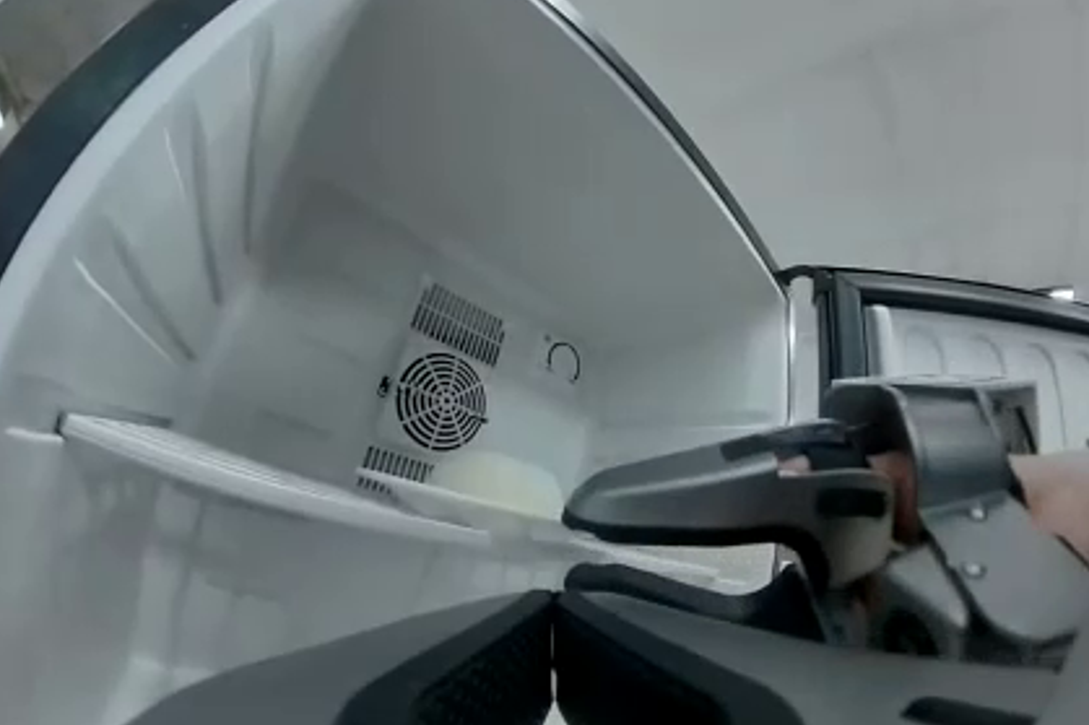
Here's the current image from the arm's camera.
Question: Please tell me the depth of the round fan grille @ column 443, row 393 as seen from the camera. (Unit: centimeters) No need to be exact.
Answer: 32

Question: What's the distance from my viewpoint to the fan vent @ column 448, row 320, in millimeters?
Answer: 329

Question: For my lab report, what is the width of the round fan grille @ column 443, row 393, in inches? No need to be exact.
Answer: 3

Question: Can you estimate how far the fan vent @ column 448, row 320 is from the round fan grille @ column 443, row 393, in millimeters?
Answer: 64

